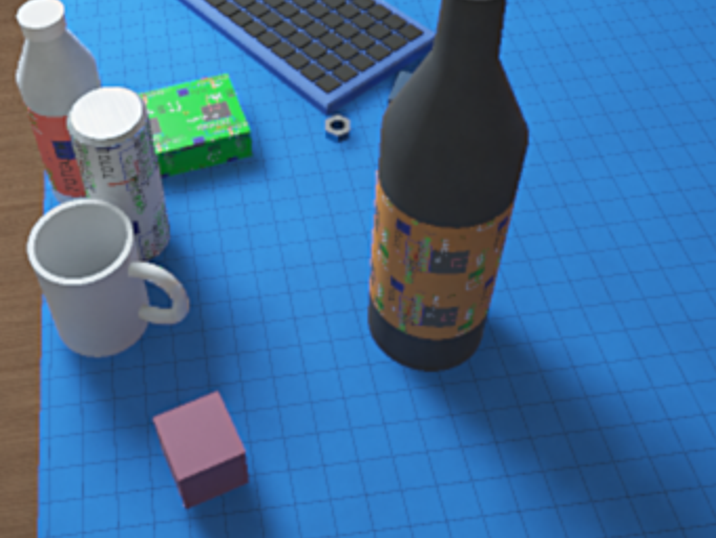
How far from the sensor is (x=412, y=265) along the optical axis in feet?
1.790

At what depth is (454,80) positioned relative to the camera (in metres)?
0.454

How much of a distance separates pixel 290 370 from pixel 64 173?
0.721 ft

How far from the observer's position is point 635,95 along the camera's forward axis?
31.01 inches

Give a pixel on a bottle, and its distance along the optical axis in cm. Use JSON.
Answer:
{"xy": [448, 171], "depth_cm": 47.8}

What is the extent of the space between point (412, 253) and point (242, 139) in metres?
0.232

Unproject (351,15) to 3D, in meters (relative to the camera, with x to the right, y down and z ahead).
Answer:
(-0.004, -0.222, 0.813)

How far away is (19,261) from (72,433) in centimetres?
105.2

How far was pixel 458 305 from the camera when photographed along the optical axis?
0.574 m

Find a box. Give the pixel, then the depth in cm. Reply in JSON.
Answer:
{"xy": [198, 125], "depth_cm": 71.3}

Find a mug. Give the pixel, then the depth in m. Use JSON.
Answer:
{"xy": [103, 299], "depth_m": 0.577}

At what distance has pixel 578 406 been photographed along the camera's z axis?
0.625 meters

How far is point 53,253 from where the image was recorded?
1.995 feet

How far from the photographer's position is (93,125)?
1.864 feet

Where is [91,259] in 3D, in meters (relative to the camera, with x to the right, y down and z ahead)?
(-0.186, -0.005, 0.641)

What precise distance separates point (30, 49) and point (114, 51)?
0.738 feet

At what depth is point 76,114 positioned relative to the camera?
0.573 metres
